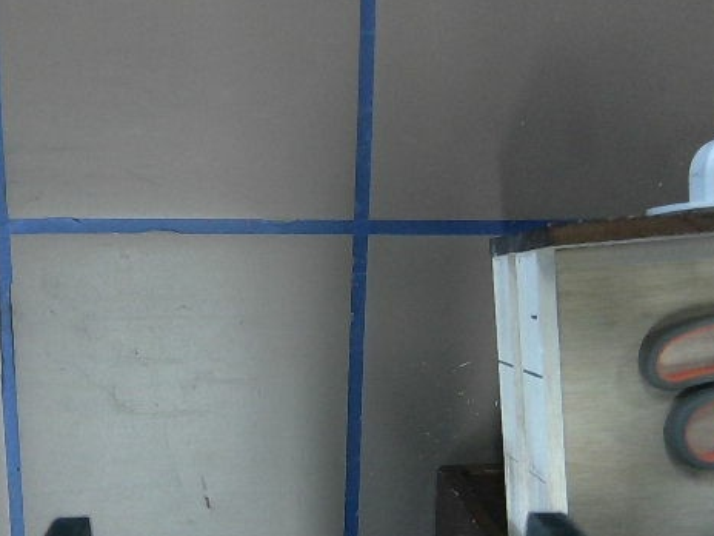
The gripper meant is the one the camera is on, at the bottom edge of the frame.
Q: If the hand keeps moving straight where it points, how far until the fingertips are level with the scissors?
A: Roughly 0.215 m.
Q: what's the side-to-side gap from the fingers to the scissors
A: Best guess: 0.203 m right.
